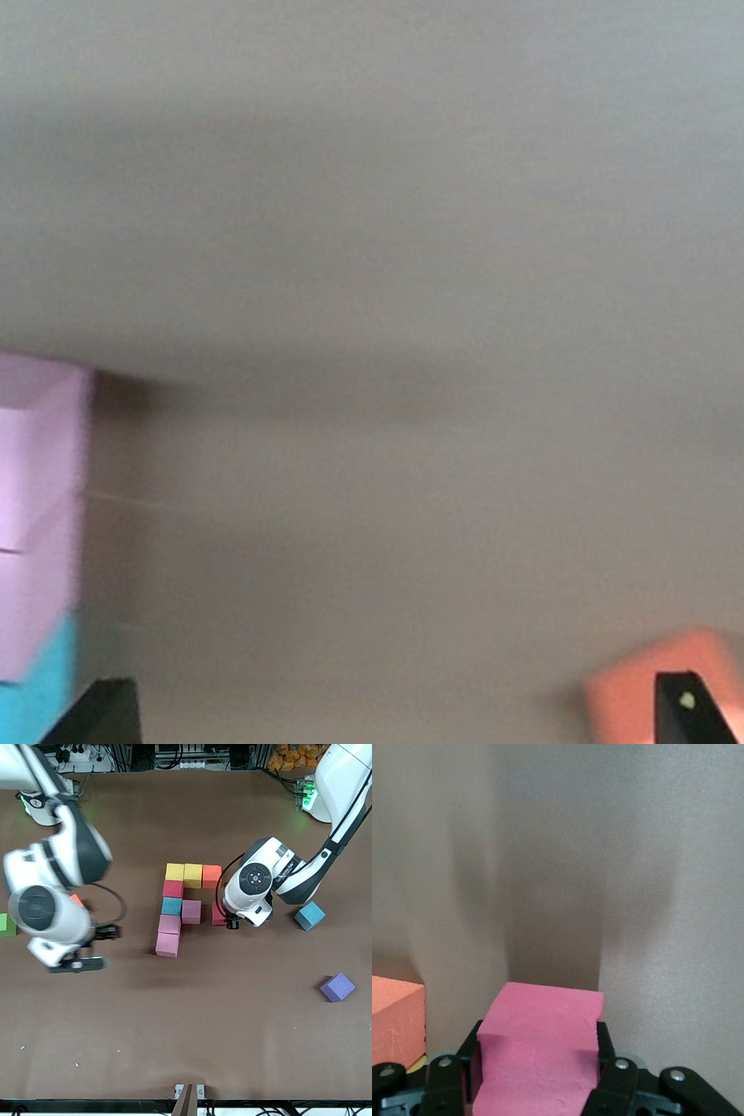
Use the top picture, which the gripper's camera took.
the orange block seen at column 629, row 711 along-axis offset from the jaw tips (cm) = 21.5
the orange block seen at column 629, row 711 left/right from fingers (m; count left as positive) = -0.090
